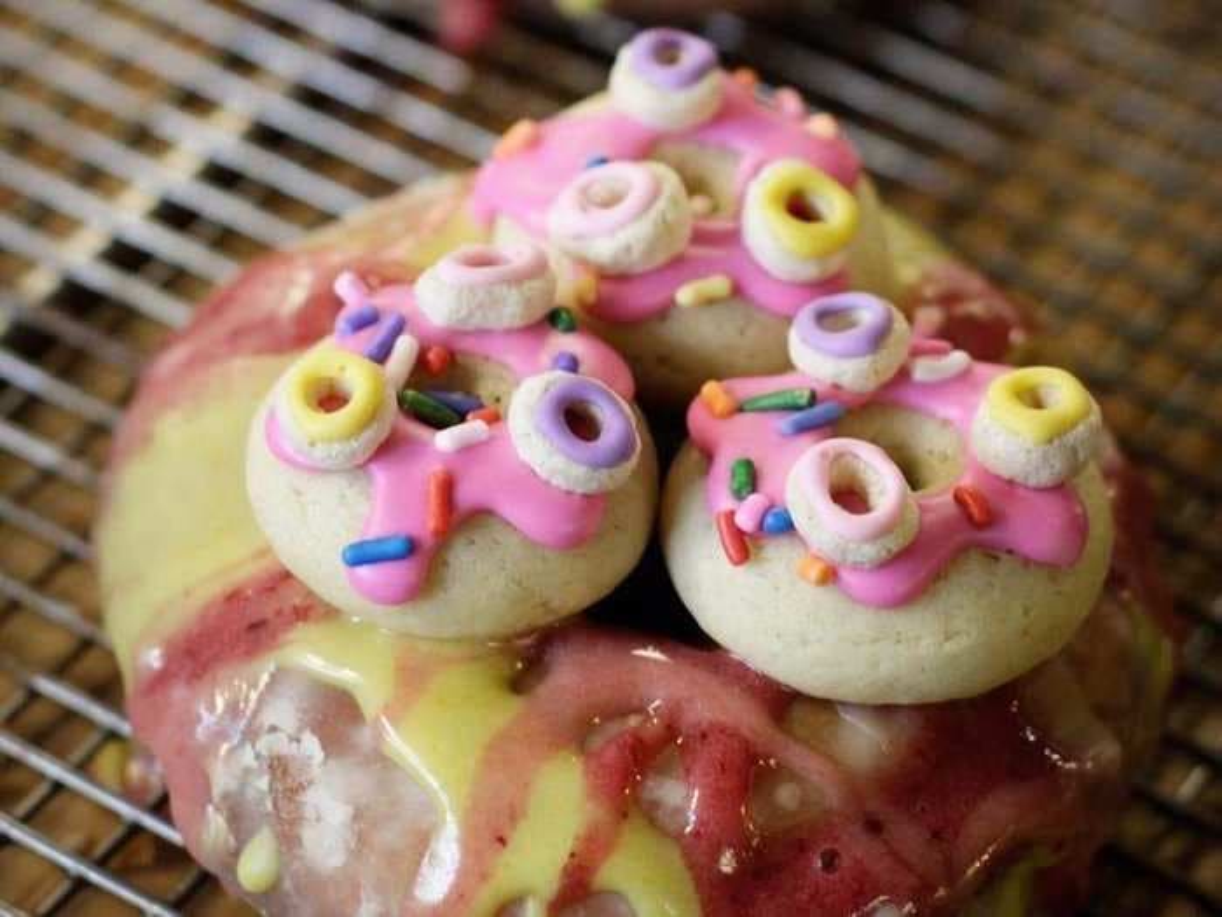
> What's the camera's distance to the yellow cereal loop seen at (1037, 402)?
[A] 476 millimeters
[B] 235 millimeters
[B]
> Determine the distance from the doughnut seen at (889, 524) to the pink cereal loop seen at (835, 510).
4 millimeters.
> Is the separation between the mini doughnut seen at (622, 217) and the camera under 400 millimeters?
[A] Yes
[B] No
[A]
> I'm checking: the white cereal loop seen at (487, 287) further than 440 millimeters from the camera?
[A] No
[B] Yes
[A]
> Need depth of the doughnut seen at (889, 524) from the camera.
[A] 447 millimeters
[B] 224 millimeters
[B]
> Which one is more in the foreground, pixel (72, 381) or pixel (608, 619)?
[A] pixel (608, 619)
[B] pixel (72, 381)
[A]
